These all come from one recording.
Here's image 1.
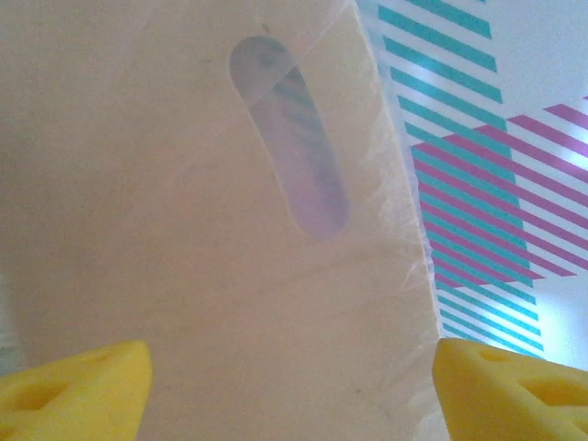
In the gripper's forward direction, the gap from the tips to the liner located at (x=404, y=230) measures 95 millimetres.
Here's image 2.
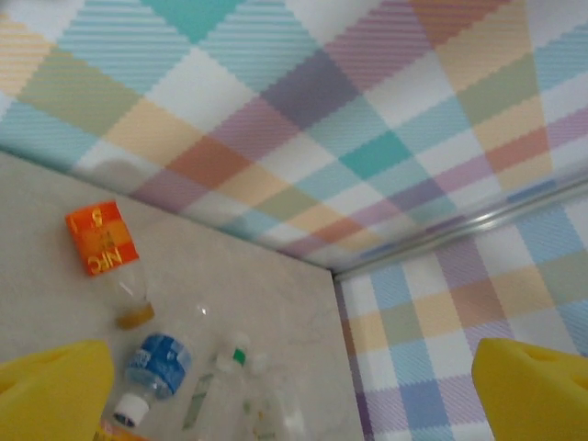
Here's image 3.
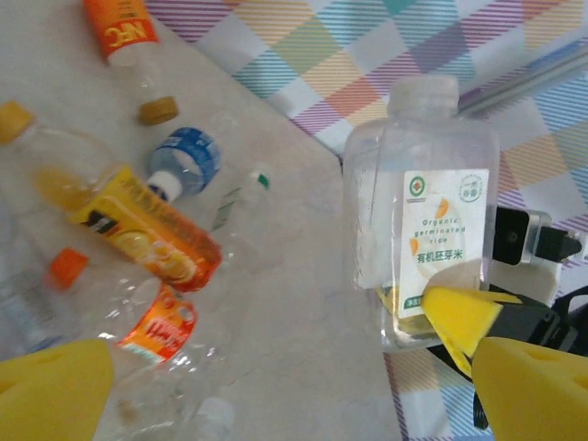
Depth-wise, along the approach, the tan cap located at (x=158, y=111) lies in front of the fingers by 326 millimetres.
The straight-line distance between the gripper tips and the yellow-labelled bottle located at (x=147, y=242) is 236 millimetres.
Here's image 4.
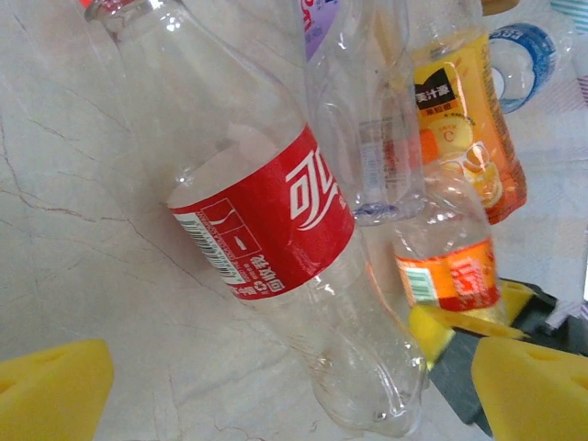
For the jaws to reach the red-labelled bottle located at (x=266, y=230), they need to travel 8 millimetres to the left, 17 millimetres up and 40 millimetres forward.
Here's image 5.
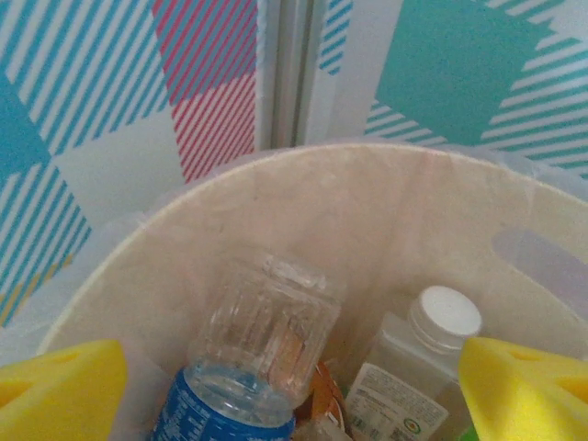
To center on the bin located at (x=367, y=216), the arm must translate right.
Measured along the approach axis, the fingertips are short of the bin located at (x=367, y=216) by 118 millimetres.
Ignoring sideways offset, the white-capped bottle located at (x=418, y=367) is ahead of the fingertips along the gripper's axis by 89 millimetres.
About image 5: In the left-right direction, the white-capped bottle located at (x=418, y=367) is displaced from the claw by 79 millimetres to the right.
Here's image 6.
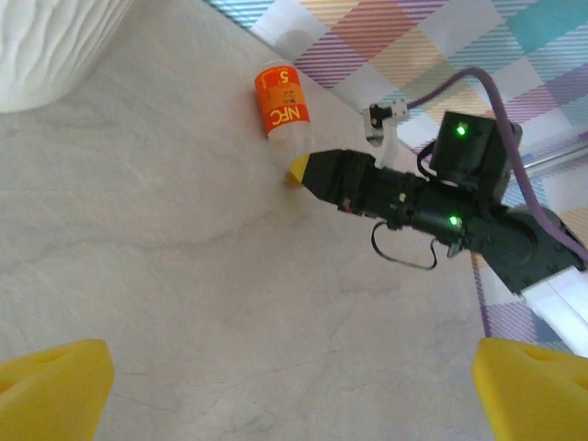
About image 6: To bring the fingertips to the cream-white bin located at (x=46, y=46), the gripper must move 154 millimetres to the left, 73 millimetres up and 185 millimetres forward.
